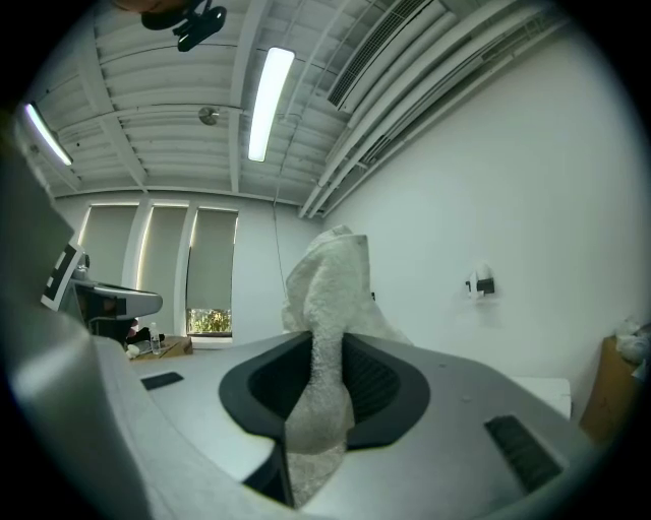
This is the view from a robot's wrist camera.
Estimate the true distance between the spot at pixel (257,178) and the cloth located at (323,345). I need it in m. Close to 2.79 metres.
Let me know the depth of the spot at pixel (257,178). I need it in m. 2.28 metres from the camera.
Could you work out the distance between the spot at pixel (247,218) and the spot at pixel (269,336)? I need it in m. Around 2.02 metres, point to point.
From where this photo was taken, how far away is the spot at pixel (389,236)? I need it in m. Maybe 1.57 metres.
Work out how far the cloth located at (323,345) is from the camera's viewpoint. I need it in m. Roughly 0.09 metres from the viewpoint.
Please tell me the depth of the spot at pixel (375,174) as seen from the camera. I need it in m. It's about 1.78 metres away.
